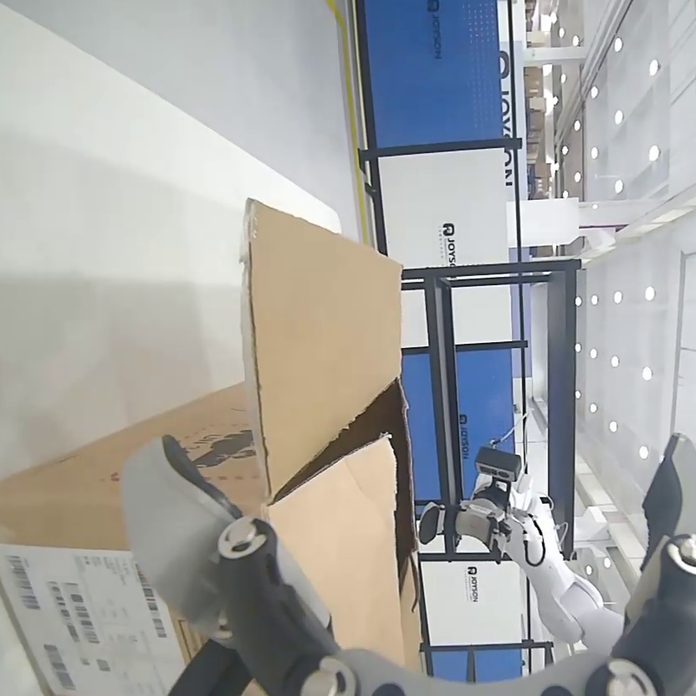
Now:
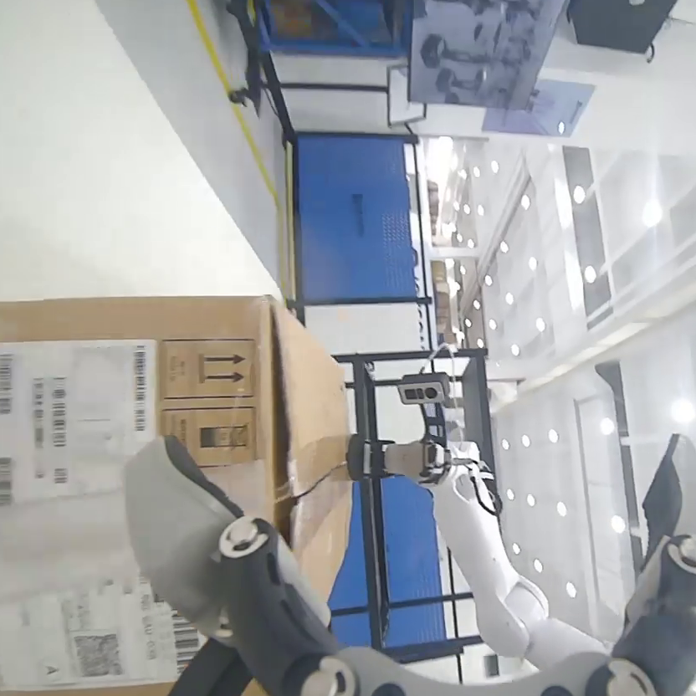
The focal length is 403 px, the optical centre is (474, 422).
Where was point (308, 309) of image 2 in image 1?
[381, 161]
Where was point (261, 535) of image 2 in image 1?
on the gripper
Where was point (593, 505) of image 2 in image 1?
[682, 375]
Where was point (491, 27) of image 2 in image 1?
out of view
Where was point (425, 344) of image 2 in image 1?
[512, 194]
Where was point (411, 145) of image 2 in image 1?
out of view
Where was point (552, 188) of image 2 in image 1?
out of view
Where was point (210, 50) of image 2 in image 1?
out of view
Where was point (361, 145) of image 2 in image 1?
out of view
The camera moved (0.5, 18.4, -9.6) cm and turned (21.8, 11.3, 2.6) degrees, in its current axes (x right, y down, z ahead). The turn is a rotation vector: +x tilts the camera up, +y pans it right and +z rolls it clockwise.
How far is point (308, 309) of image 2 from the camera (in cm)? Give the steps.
Match in image 1: (381, 161)
Lens distortion: too large to triangulate
Depth ≈ 317.2 cm
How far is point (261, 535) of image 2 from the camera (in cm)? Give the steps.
Match in image 1: it moves with the camera, so can't triangulate
Depth ≈ 7.9 cm
